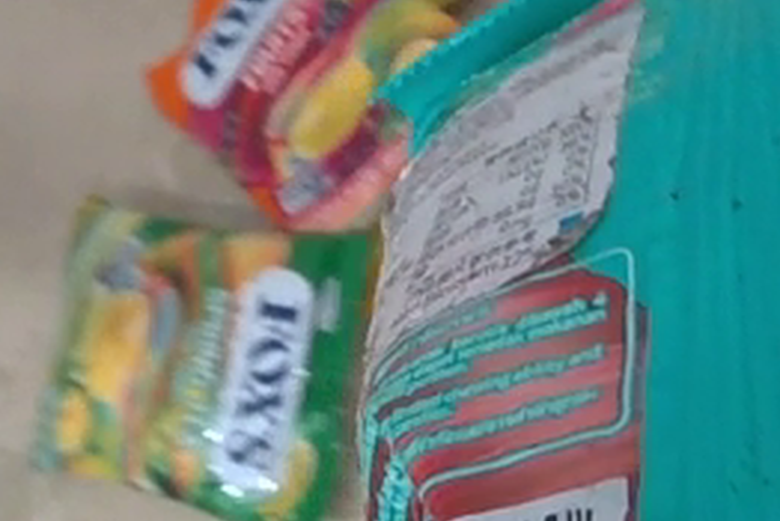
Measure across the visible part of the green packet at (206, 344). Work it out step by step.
Actual span ≈ 11.9 cm
Opposite edges: (179, 497), (227, 233)
Span in pixels = sqrt((227 - 179)^2 + (497 - 233)^2) = 268 px
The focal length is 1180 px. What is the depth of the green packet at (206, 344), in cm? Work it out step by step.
Distance from the camera = focal length * actual span / span in pixels = 1180 * 11.9 / 268 = 52.4 cm
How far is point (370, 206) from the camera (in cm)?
52.8
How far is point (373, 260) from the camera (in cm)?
52.0
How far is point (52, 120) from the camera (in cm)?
62.3
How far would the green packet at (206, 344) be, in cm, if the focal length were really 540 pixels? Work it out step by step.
Distance from the camera = focal length * actual span / span in pixels = 540 * 11.9 / 268 = 24.0 cm
